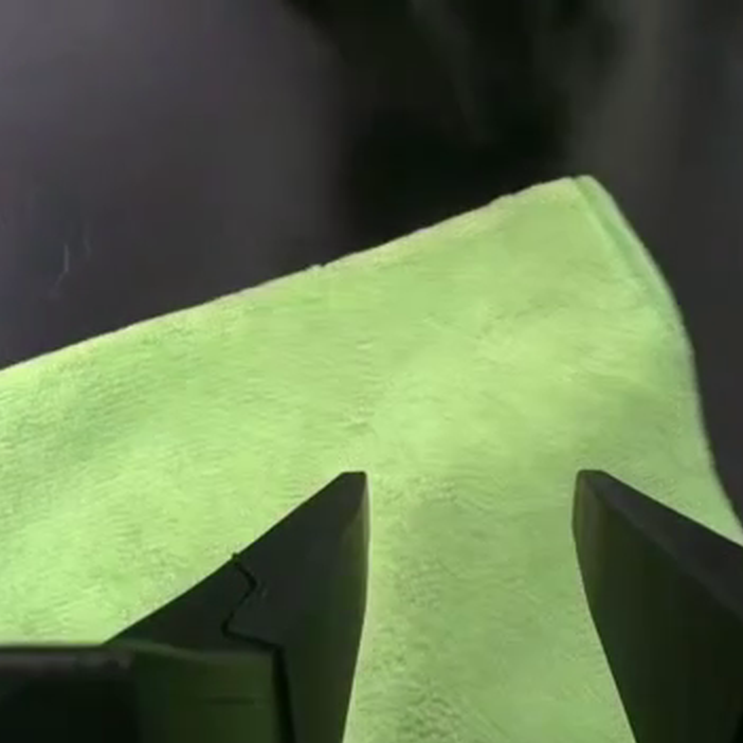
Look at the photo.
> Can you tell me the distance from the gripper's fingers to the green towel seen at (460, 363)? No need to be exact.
8 cm
